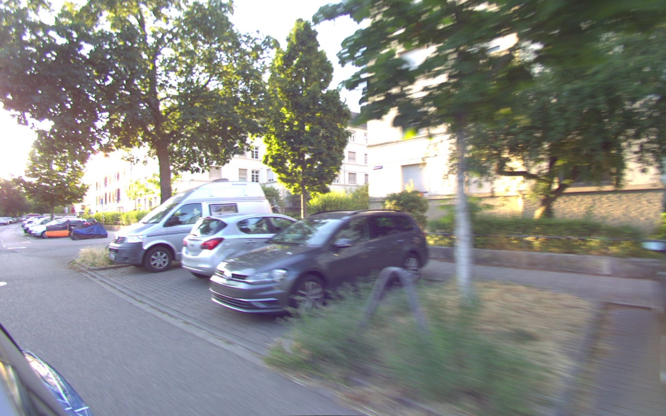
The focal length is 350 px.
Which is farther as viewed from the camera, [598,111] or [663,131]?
[663,131]

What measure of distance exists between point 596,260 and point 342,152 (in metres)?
12.7

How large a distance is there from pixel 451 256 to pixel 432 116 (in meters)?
5.95

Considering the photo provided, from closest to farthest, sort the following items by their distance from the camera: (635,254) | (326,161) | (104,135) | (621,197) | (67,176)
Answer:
(635,254) < (621,197) < (104,135) < (326,161) < (67,176)

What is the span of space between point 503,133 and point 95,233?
27726 millimetres

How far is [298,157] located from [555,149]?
1104 centimetres

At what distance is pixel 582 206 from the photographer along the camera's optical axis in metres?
12.4

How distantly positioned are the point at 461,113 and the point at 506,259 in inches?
206

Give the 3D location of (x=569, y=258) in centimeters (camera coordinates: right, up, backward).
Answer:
(519, -108, -743)

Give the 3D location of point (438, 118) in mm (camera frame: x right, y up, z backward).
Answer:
(1409, 1088, -4402)

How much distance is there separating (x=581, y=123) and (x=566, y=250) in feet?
9.87

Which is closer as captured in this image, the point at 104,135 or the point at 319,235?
the point at 319,235

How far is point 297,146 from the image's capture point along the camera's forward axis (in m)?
16.5

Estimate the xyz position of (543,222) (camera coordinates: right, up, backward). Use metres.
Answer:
(4.92, -0.34, -7.91)

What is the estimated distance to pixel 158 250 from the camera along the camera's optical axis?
9.12m

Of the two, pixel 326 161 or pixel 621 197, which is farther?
pixel 326 161

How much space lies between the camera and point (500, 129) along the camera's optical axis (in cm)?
856

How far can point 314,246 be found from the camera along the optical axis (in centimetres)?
504

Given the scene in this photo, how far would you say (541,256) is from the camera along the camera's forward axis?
779 centimetres

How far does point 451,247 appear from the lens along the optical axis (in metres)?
9.42

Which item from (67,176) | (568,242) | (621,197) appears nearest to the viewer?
(568,242)

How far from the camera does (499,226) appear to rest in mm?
8646

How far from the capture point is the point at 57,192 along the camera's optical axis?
110 feet
